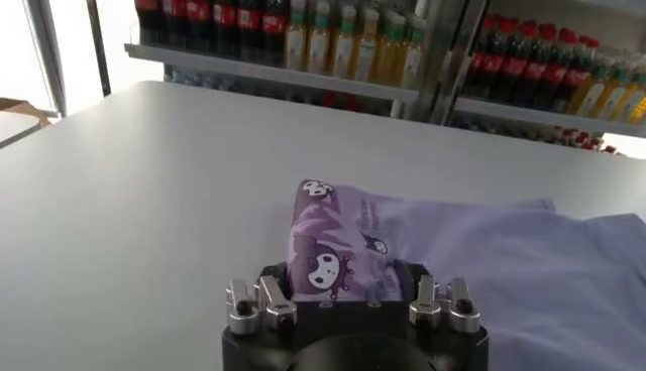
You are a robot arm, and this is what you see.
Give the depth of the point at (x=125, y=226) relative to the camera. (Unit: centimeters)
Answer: Looks like 25 cm.
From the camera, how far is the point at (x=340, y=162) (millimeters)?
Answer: About 394 mm from the camera.
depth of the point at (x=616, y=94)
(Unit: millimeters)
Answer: About 1078 mm.
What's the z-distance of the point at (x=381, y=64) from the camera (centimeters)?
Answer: 103 cm, roughly.
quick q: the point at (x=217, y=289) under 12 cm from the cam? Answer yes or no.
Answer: No.
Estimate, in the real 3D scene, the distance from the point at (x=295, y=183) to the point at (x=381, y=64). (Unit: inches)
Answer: Looks like 32 in.
